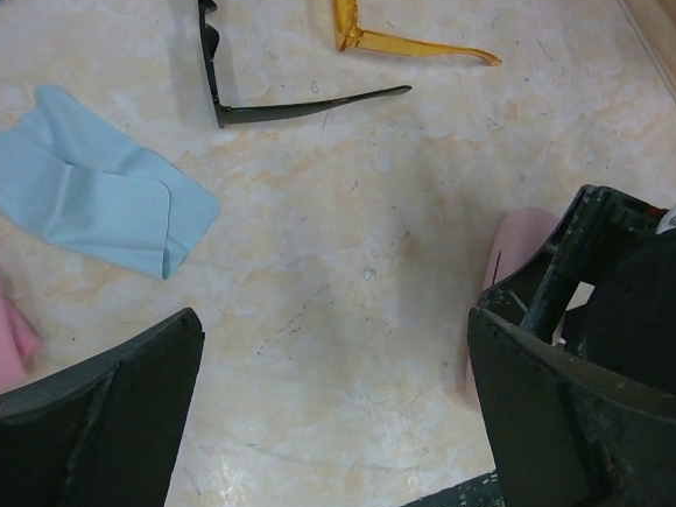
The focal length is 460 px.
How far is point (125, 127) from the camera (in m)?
0.30
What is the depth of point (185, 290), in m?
0.30
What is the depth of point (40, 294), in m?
0.27
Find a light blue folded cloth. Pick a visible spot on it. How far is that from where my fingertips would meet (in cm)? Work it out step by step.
Where the fingertips would meet: at (335, 321), depth: about 14.9 cm
Light blue folded cloth: at (94, 197), depth: about 28.0 cm
Ahead = object depth - fingertip depth = 28.0 - 14.9 = 13.1 cm
Right of the fingertips: about -14.8 cm
Down from the fingertips: about -6.0 cm
Straight-line distance = sqrt(ahead^2 + right^2 + down^2) = sqrt(13.1^2 + (-14.8)^2 + (-6.0)^2) = 20.7 cm
